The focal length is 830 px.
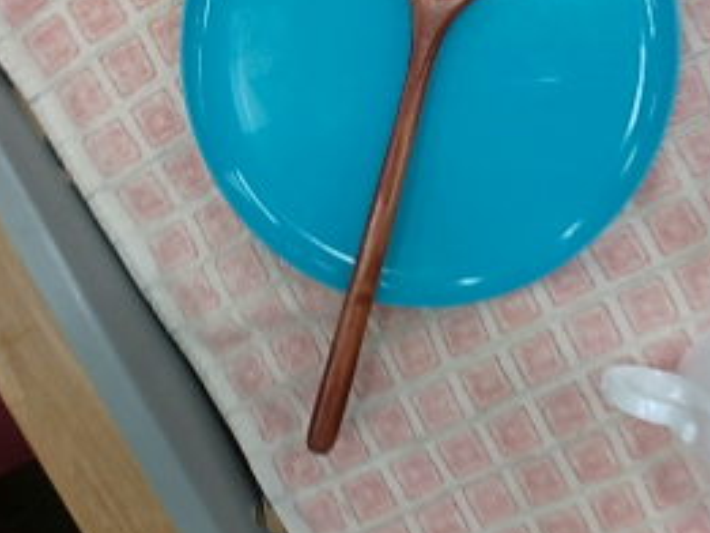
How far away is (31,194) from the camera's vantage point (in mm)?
314

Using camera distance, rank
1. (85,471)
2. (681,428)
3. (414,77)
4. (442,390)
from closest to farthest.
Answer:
(681,428) < (414,77) < (442,390) < (85,471)

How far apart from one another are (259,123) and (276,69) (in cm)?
2.1

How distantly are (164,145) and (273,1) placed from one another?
0.231 feet

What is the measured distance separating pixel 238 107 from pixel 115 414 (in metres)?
0.126

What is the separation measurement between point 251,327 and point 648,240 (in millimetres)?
159

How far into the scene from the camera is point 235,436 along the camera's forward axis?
351mm

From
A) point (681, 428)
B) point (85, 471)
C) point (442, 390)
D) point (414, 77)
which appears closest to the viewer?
point (681, 428)

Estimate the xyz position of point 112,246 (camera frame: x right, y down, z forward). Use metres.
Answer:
(-0.098, -0.008, 0.342)

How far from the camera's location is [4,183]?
1.018 ft

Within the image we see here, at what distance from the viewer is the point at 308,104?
1.028ft

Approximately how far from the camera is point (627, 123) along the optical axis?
29.9 centimetres

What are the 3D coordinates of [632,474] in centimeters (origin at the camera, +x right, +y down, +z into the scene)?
(10.8, 8.1, 32.0)

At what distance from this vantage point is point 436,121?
310 millimetres

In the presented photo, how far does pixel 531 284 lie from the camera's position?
31.7cm

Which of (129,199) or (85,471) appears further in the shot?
(85,471)

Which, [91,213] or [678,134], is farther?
[91,213]

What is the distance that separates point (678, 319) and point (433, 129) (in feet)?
0.381

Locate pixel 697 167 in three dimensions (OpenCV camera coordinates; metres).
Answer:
(0.126, -0.036, 0.306)

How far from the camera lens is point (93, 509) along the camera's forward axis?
0.462 m

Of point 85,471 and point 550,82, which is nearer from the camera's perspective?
point 550,82

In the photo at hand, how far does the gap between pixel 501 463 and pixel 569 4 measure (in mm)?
176

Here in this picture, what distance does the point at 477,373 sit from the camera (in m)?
0.322
